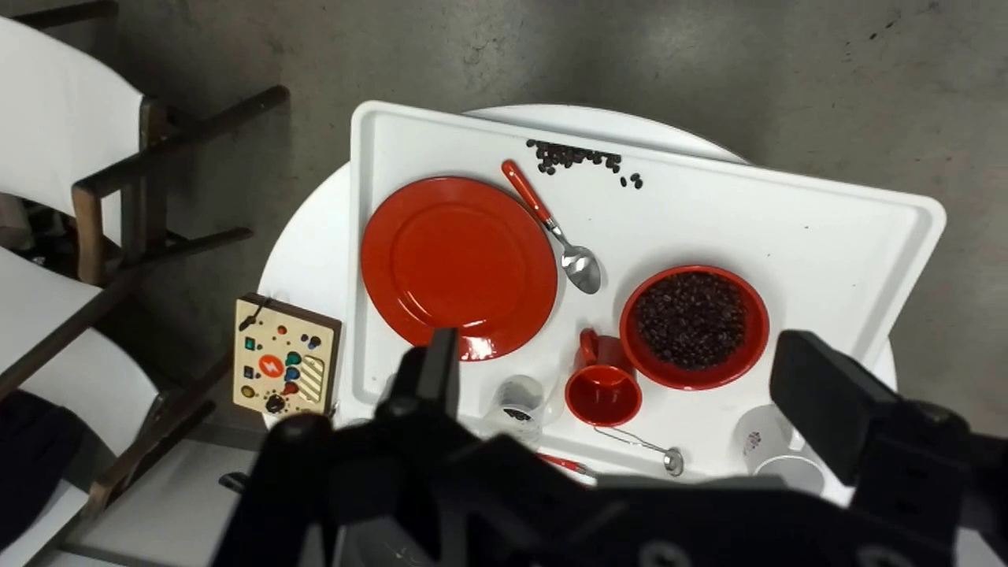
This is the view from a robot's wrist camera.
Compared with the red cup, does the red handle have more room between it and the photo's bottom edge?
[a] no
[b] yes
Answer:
[b]
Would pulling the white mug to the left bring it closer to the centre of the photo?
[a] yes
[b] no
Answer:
[a]
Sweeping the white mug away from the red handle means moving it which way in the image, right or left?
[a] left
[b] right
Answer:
[b]
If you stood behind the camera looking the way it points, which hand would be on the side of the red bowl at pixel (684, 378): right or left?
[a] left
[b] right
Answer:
[b]
